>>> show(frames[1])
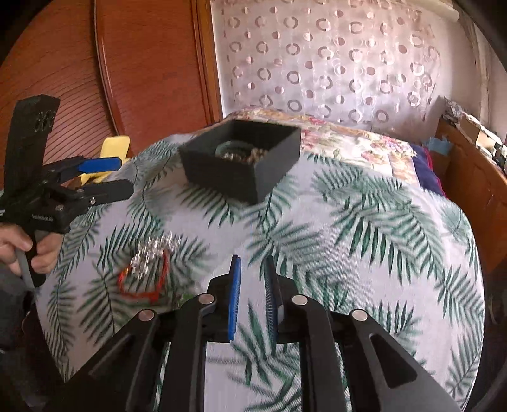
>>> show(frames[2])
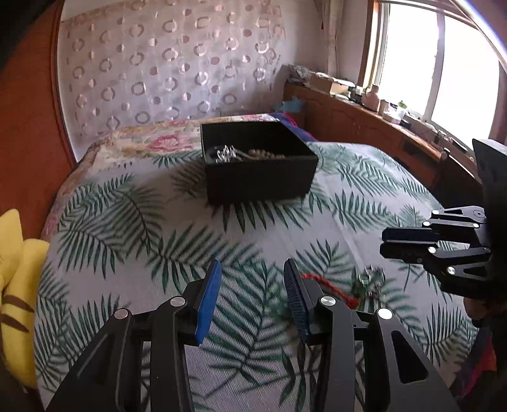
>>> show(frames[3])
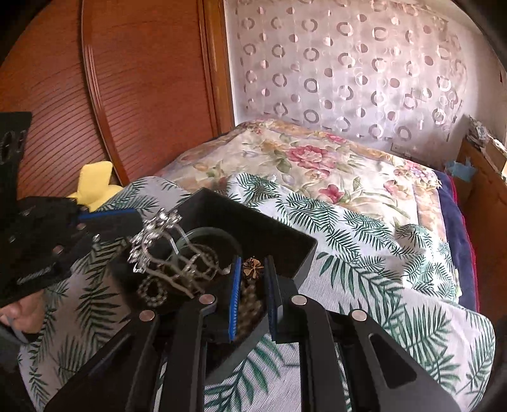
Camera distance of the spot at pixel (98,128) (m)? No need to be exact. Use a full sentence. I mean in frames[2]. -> The z-distance from the camera to the spot at pixel (98,128) is 1.37m.
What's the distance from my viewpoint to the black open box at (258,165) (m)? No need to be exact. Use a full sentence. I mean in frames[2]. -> The black open box at (258,165) has a depth from the camera of 0.19m.
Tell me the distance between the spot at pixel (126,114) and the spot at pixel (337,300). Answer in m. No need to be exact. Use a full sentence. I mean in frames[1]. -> Measured in 3D, the distance from the spot at pixel (126,114) to the spot at pixel (337,300) is 1.05m.
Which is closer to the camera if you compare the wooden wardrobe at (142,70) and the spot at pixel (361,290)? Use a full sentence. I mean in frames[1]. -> Weighing the wooden wardrobe at (142,70) against the spot at pixel (361,290) for camera distance, the nearer is the spot at pixel (361,290).
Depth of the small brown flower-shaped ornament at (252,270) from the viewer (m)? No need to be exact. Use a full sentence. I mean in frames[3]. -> The camera sees the small brown flower-shaped ornament at (252,270) at a depth of 0.17m.
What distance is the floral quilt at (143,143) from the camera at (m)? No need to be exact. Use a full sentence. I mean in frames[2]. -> The z-distance from the camera to the floral quilt at (143,143) is 0.96m.
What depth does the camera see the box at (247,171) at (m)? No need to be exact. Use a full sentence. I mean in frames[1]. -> The camera depth at the box at (247,171) is 0.20m.
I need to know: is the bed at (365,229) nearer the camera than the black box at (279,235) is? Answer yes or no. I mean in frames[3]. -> No.
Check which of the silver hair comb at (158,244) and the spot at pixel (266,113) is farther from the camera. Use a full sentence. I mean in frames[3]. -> Comparing the spot at pixel (266,113) and the silver hair comb at (158,244), the more distant object is the spot at pixel (266,113).
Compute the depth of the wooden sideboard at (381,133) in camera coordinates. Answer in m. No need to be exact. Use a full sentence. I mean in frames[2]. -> The distance from the camera to the wooden sideboard at (381,133) is 1.09m.
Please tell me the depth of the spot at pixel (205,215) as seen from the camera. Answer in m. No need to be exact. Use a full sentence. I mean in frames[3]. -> Looking through the camera, the spot at pixel (205,215) is about 0.20m away.
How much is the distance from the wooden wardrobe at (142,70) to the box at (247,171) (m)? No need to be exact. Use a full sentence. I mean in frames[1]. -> From the wooden wardrobe at (142,70) to the box at (247,171) it is 1.02m.
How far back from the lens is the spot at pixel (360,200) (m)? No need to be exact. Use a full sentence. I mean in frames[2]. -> The camera depth at the spot at pixel (360,200) is 0.25m.
